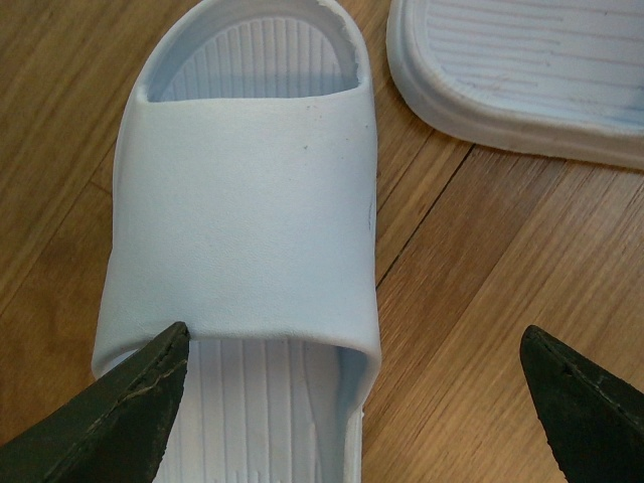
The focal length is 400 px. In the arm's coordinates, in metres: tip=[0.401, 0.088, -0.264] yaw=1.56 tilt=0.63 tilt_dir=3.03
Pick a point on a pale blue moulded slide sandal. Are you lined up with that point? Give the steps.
Pale blue moulded slide sandal: at (245, 163)
Spot straight below the gripper: (345, 330)
Error right in the image ≈ -0.032 m
Error up in the image ≈ 0.049 m
Image right, in the arm's axes = (cos(yaw), sin(yaw)) = (cos(1.56), sin(1.56)) = (0.011, 1.000)
Image up, in the arm's axes = (-sin(yaw), cos(yaw)) = (-1.000, 0.011)
Move = error right · image right + error up · image up = -0.032 · (0.011, 1.000) + 0.049 · (-1.000, 0.011) = (-0.049, -0.031) m
New position = tip + move = (0.401, 0.088) + (-0.049, -0.031) = (0.352, 0.057) m
Distance to move = √((-0.049)² + (-0.031)²) = 0.058 m
Lined up (within 0.02 m)? 0.058 ≥ 0.02, so no
